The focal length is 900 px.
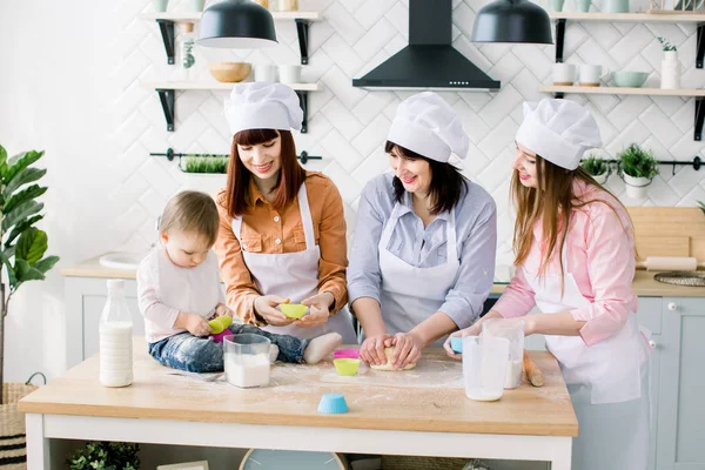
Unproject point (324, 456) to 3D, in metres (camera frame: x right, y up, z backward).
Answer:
(-0.07, -0.54, -2.20)

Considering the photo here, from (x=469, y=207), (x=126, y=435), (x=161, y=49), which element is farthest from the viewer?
(x=161, y=49)

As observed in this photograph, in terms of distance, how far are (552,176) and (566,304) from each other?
35cm

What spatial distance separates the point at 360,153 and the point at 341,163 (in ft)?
0.36

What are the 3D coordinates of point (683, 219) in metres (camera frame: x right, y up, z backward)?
(1.61, 0.08, -4.38)

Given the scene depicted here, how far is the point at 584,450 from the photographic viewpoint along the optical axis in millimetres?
2395

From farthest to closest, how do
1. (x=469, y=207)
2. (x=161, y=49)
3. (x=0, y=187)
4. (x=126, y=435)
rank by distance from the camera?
(x=161, y=49) > (x=0, y=187) > (x=469, y=207) > (x=126, y=435)

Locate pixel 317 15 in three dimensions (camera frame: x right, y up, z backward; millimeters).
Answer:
(-164, 1037, -4262)

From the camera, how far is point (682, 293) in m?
3.84

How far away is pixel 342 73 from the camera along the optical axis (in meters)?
4.48

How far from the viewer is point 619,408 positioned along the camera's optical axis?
2.40 metres

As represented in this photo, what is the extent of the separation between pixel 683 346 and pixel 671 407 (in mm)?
273

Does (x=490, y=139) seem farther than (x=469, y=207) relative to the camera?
Yes

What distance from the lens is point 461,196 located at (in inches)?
105

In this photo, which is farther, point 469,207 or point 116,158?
point 116,158

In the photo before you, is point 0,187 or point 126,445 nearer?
point 126,445

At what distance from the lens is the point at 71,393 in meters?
2.17

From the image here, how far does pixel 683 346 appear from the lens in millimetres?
3896

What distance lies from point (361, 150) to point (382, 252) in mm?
1866

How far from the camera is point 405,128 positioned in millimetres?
2539

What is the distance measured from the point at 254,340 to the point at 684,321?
2339 millimetres

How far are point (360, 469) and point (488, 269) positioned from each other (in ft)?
2.30

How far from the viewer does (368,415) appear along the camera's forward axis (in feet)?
6.67
